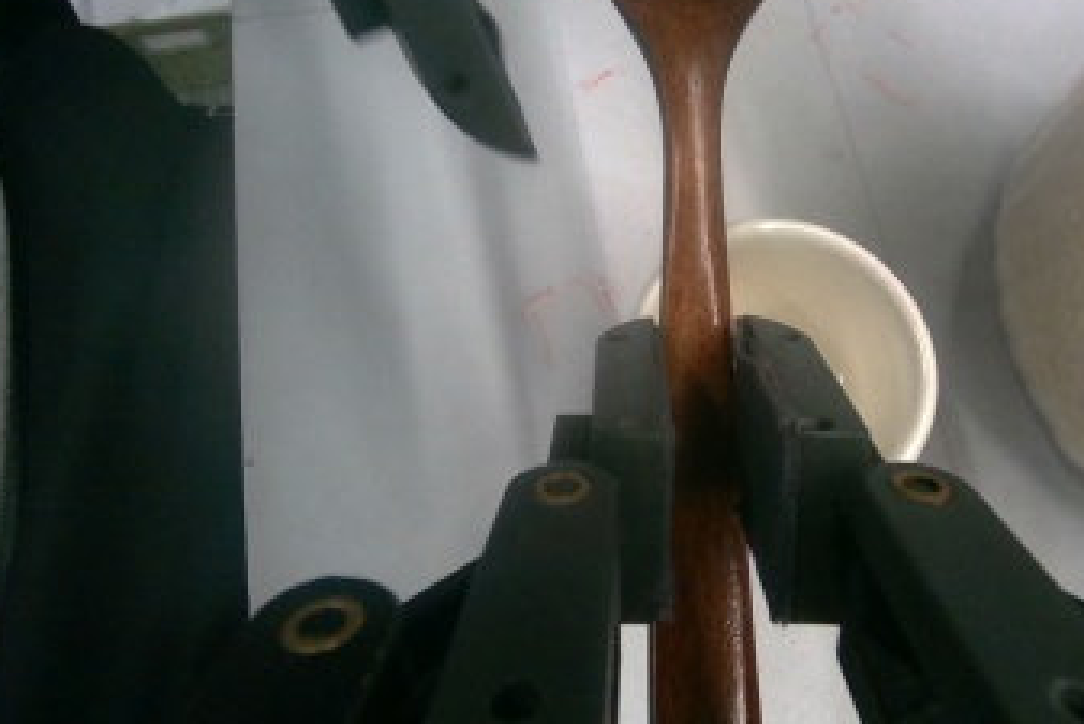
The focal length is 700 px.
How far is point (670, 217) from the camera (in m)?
0.098
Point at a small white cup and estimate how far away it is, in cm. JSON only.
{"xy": [808, 281], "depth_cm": 16.2}
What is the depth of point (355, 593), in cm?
6.0
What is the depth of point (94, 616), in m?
0.238
